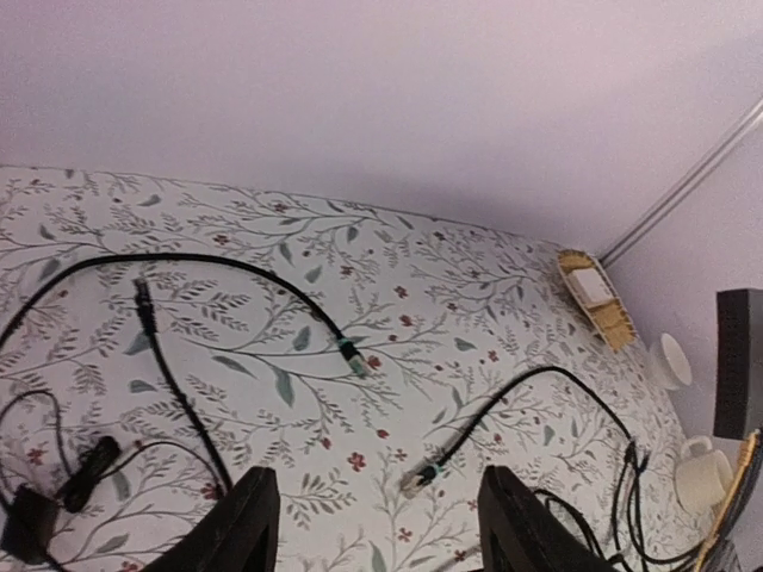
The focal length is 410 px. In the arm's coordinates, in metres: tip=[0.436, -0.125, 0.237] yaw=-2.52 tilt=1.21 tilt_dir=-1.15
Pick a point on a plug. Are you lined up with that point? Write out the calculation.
Plug: at (414, 483)
Where the gripper would land if it went straight down: (237, 533)
Offset right in the picture ≈ 0.153 m
Offset up in the picture ≈ 0.061 m
Picture right, in the arm's axes = (cos(yaw), sin(yaw)) = (cos(-2.52), sin(-2.52)) = (-0.813, -0.582)
Picture up, in the arm's axes = (-sin(yaw), cos(yaw)) = (0.582, -0.813)
Move = offset right × picture right + offset up × picture up = 0.153 × (-0.813, -0.582) + 0.061 × (0.582, -0.813) = (-0.089, -0.139) m
Target = tip + move = (0.436, -0.125) + (-0.089, -0.139) = (0.347, -0.264) m
Distance to move = √((-0.089)² + (-0.139)²) = 0.165 m
Lined up (within 0.02 m)? 0.165 ≥ 0.02, so no
